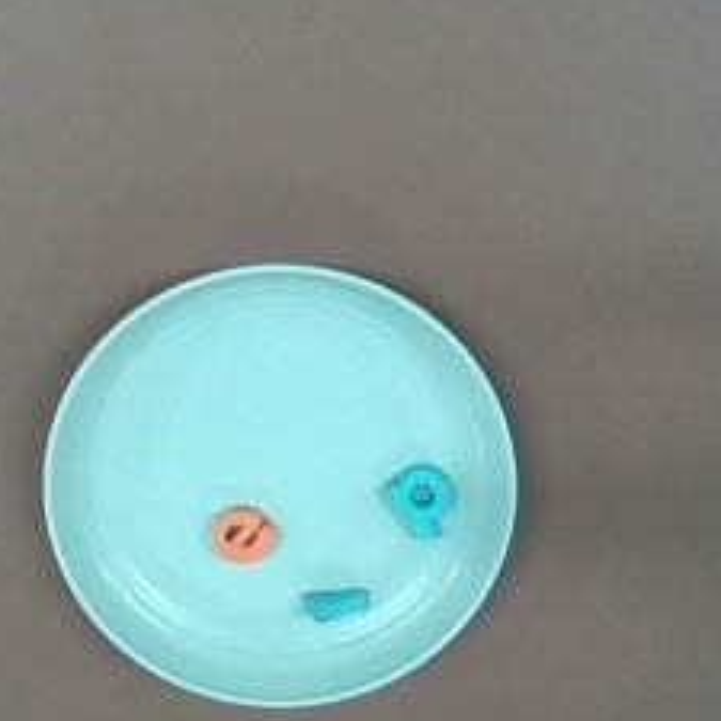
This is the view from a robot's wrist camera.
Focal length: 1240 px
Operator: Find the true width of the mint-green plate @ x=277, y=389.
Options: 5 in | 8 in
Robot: 8 in
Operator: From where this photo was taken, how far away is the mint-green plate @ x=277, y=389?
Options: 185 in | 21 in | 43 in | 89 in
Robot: 21 in
